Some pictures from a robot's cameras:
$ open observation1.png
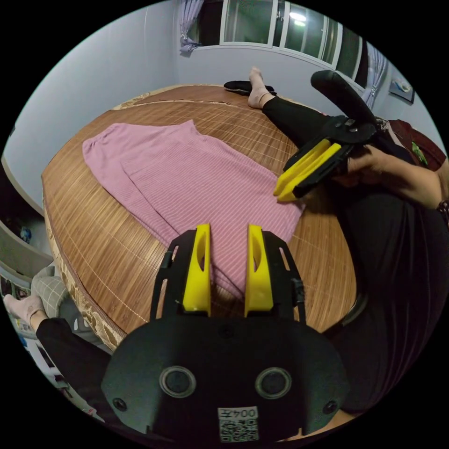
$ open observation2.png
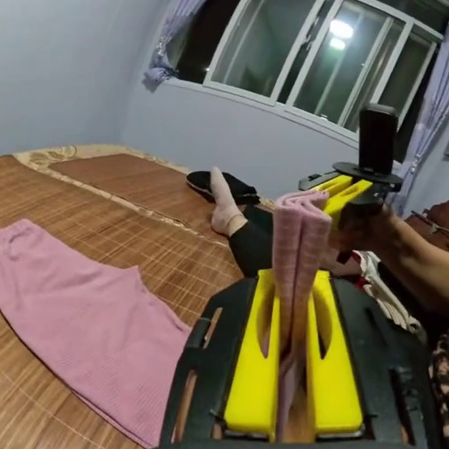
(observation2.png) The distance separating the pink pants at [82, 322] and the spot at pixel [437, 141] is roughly 2.656 m.
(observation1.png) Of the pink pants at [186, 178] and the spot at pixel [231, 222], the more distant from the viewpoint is the pink pants at [186, 178].
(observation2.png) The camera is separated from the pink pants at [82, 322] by 0.400 m.
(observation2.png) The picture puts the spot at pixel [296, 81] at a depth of 2.102 m.
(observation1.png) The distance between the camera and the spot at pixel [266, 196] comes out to 0.222 m.
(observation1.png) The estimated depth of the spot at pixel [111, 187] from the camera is 0.209 m.
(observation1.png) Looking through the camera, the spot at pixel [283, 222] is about 0.202 m away.
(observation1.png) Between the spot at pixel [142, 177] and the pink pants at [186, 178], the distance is 0.091 m.
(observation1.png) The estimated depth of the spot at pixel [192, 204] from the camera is 0.202 m.
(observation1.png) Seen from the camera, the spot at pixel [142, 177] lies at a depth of 0.213 m.
